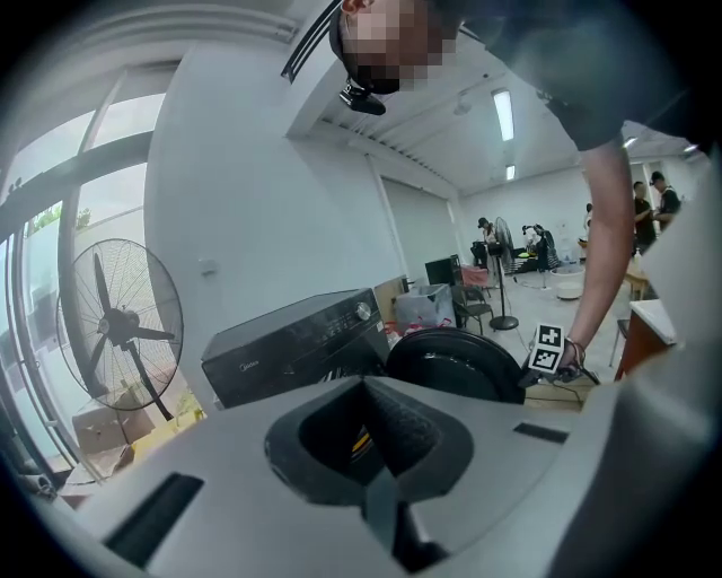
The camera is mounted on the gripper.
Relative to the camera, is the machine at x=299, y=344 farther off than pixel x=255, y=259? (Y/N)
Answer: N.
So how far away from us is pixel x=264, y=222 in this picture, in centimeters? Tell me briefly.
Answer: Looking through the camera, pixel x=264, y=222 is about 113.2 cm away.
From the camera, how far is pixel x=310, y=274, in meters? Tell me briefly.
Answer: The camera sees pixel x=310, y=274 at a depth of 1.358 m.
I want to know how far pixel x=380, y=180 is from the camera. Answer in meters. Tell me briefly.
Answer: Measured from the camera, pixel x=380, y=180 is 2.046 m away.
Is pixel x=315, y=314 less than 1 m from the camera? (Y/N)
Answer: Y.
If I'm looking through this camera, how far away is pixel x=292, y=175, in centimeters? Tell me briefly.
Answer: In camera coordinates, pixel x=292, y=175 has a depth of 128.6 cm.
